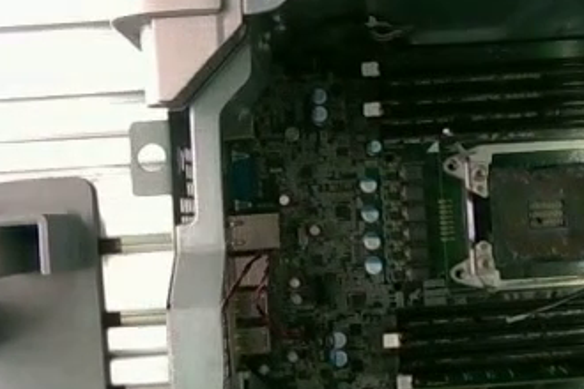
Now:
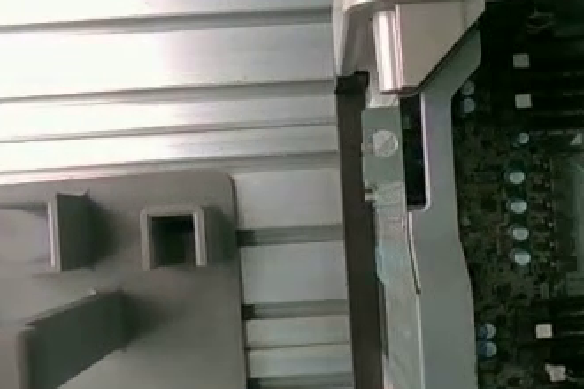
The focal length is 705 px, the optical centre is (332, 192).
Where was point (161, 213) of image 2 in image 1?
[10, 222]
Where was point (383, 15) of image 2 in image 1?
[145, 29]
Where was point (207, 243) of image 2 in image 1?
[51, 252]
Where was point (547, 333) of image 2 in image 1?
[394, 342]
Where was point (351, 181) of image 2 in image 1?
hidden
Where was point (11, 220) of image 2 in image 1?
out of view
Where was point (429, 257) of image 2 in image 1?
[189, 271]
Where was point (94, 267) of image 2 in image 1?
out of view
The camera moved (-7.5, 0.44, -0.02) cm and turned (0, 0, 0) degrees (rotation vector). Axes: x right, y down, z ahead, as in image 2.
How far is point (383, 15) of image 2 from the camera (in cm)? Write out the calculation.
Same point in image 1: (145, 29)
Lens distortion: small
Corrected for the turn = (145, 29) rotated by (0, 0, 0) degrees = (145, 29)
Parallax in x = 145 - 383 = -238 px
Pixels from centre = 145 - 332 = -187 px
Depth = (focal length * move right - pixels from centre * move ahead) / parallax = (705 * (-7.5) - (-187) * (-0.02)) / (-238) = (-5287.5 - 3.74) / (-238) = -5291.24 / (-238) = 22.2 cm
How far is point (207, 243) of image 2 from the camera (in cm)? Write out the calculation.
Same point in image 1: (51, 252)
Lens distortion: small
Corrected for the turn = (51, 252) rotated by (0, 0, 0) degrees = (51, 252)
Parallax in x = 51 - 207 = -156 px
Pixels from centre = 51 - 332 = -281 px
Depth = (focal length * move right - pixels from centre * move ahead) / parallax = (705 * (-7.5) - (-281) * (-0.02)) / (-156) = (-5287.5 - 5.62) / (-156) = -5293.12 / (-156) = 33.9 cm
